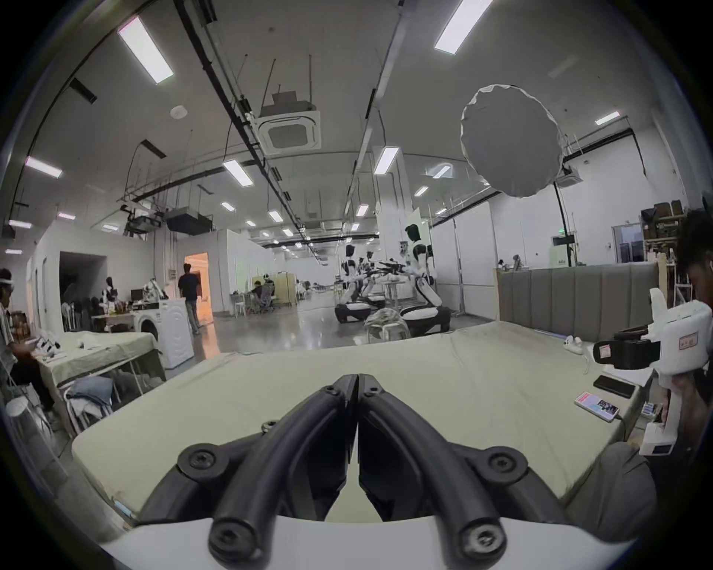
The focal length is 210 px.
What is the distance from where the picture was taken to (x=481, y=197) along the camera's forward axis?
27.348 ft

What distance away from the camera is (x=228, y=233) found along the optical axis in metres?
6.55

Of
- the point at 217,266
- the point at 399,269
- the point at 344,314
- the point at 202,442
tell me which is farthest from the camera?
the point at 217,266

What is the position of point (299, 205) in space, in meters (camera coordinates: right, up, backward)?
(-2.585, 3.625, -8.860)

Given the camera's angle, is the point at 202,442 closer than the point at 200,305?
Yes

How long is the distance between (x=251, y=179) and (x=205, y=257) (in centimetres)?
413.8

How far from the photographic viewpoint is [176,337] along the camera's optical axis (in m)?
1.94

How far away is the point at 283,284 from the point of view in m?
7.96

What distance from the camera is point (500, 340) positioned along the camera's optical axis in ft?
3.01

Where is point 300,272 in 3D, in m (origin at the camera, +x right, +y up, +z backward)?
(-2.336, 0.543, -8.498)

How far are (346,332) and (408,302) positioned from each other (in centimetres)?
264.2

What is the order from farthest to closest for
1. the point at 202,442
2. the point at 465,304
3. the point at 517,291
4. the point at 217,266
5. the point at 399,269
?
the point at 217,266 → the point at 465,304 → the point at 399,269 → the point at 517,291 → the point at 202,442

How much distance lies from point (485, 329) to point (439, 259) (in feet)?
10.99

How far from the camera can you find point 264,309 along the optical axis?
705.1 cm

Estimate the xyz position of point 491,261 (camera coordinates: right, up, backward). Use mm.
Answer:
(1941, 351, -2639)

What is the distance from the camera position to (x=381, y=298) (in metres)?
5.50

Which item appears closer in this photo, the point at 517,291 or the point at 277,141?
the point at 517,291

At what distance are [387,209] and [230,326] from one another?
228.44 inches

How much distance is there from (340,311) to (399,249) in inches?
129.07

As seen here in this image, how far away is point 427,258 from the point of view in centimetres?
272.6

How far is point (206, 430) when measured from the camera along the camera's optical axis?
15.89 inches

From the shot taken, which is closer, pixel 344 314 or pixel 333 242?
pixel 344 314

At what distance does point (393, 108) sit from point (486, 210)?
4018 mm
